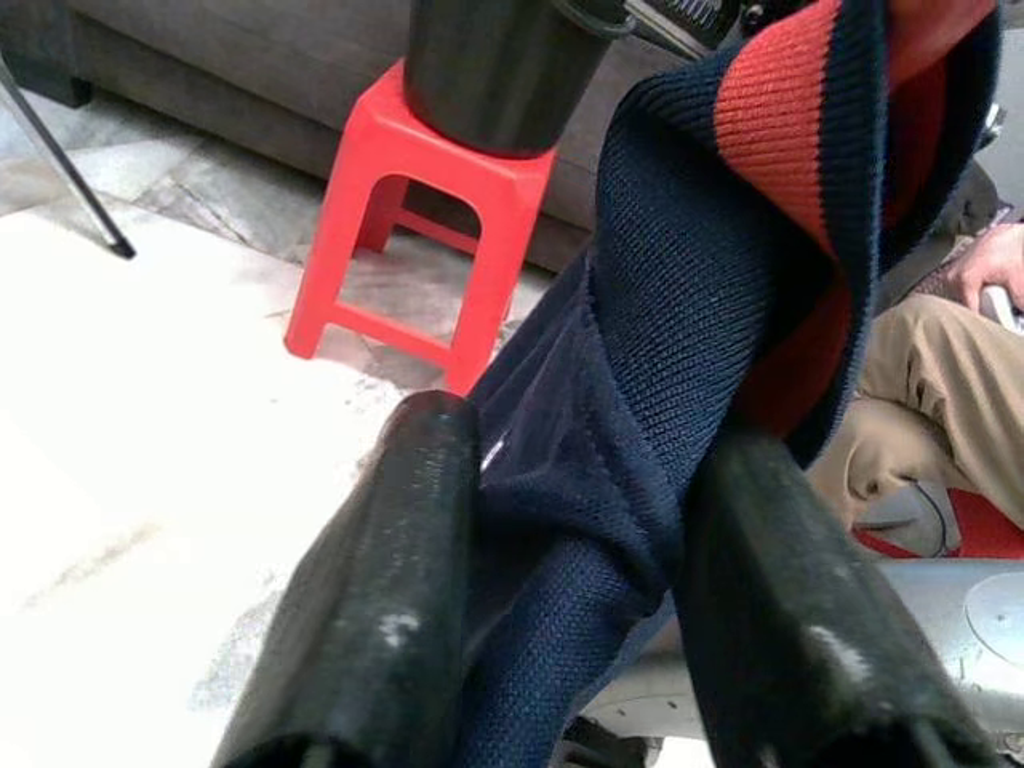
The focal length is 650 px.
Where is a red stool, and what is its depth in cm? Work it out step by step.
Pixel: (389, 148)
Edge pixels: (326, 202), (520, 262)
Apparent span = sqrt((520 - 326)^2 + (262 - 202)^2) = 203 px
True span ≈ 27.8 cm
Depth = focal length * true span / apparent span = 650 * 27.8 / 203 = 89.0 cm
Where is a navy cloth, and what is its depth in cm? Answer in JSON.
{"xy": [605, 399], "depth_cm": 7.3}
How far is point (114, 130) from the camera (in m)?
1.255
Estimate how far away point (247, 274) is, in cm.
112.4
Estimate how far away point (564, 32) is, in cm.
72.6
